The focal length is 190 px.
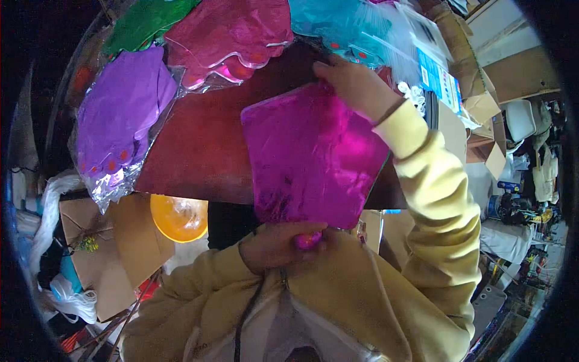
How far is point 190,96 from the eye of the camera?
0.245 meters

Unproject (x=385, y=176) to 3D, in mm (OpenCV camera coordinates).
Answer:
(163, -4, 293)

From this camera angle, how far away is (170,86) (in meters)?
0.224

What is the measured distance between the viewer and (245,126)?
0.839 ft

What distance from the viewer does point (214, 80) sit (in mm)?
244

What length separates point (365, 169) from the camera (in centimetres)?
28.7

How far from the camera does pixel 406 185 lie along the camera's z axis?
20.9cm

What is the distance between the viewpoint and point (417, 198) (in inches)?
7.47

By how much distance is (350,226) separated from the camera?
278 millimetres

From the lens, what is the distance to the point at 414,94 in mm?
300
